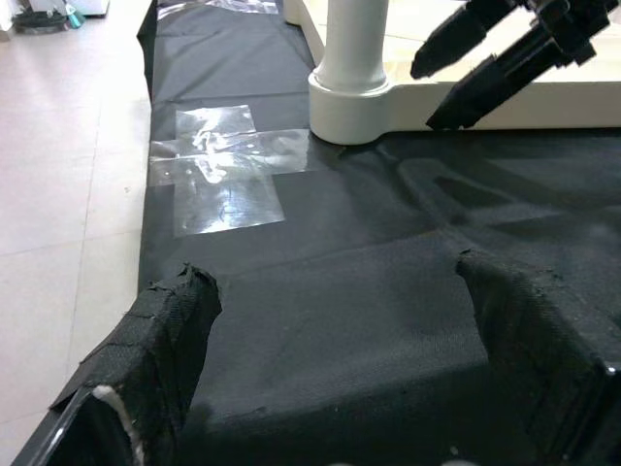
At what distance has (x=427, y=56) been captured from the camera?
258 mm

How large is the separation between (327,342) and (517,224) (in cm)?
12.7

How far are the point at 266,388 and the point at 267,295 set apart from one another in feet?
0.139

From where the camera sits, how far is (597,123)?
0.958 feet

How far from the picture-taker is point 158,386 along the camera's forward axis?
0.229 feet

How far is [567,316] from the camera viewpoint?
0.069m

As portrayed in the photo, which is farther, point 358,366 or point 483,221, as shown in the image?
point 483,221

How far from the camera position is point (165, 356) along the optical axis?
0.072m

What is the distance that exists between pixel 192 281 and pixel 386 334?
98 mm

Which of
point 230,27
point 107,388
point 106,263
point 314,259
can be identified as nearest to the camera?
point 107,388

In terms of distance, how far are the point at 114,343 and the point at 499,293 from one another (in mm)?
77

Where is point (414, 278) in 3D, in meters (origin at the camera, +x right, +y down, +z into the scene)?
(0.046, 0.020, 0.186)

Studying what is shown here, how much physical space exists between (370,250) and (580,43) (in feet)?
0.481

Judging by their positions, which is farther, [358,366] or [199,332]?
[358,366]

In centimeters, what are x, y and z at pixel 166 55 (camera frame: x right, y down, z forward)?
(-14.4, -17.3, 38.2)

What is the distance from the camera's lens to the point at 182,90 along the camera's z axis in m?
0.323

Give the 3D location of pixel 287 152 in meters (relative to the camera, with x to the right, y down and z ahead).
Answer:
(-0.018, -0.054, 0.261)

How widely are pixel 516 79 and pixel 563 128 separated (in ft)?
0.334

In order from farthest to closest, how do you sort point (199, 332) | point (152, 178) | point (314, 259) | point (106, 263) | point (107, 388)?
1. point (106, 263)
2. point (152, 178)
3. point (314, 259)
4. point (199, 332)
5. point (107, 388)

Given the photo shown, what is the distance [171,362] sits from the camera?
75 millimetres

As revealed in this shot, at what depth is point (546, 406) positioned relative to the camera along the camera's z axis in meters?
0.071

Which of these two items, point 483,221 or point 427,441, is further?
point 483,221

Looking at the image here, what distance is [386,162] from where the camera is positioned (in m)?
0.255
